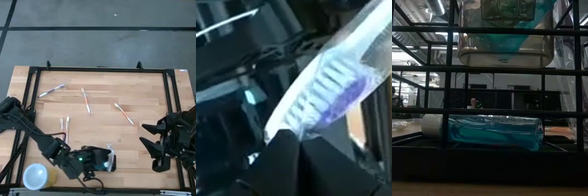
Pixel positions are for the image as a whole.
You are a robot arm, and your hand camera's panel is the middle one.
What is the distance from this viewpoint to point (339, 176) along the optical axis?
0.261 ft

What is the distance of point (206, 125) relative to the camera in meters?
3.98

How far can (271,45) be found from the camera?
547mm

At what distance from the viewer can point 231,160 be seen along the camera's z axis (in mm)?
4252

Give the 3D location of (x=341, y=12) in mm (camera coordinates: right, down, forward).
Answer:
(64, -120, 586)

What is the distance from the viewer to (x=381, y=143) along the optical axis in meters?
0.80

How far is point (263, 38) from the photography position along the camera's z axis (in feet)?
1.81

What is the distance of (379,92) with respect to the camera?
72.2 centimetres

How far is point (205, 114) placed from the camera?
3.85 m

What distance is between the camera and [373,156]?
0.86 meters
